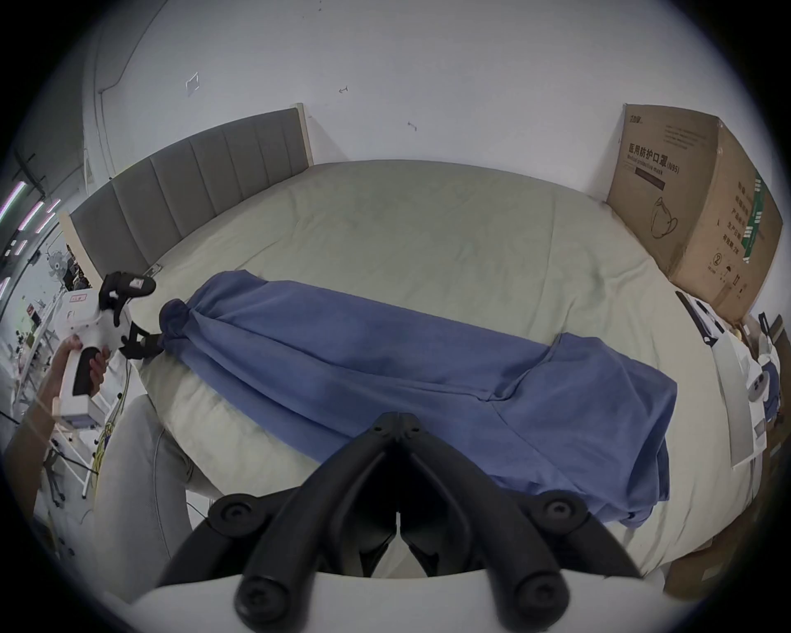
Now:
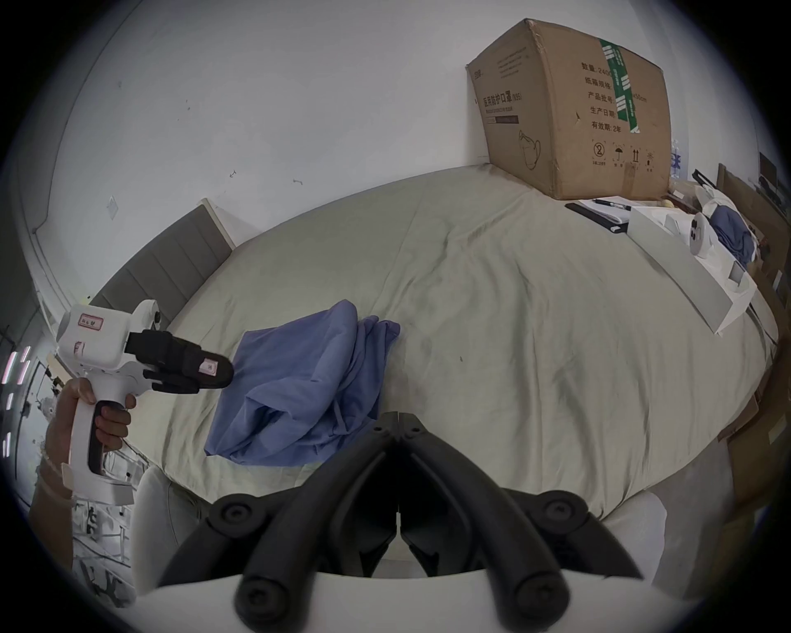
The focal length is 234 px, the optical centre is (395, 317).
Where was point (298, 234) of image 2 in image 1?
[405, 179]
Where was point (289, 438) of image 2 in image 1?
hidden
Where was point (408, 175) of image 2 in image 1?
[528, 174]
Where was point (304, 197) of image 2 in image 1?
[412, 145]
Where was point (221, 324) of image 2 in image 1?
[294, 240]
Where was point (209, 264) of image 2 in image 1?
[280, 170]
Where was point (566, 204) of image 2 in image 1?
[676, 291]
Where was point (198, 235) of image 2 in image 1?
[280, 136]
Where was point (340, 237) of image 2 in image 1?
[468, 206]
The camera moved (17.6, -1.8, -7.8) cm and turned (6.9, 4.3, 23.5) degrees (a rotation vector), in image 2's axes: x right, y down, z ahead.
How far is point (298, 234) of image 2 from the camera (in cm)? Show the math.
In image 1: (405, 179)
Lens distortion: too large to triangulate
Depth by eye ≈ 77.3 cm
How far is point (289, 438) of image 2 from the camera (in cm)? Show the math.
In image 1: hidden, so can't triangulate
Depth by eye ≈ 16.3 cm
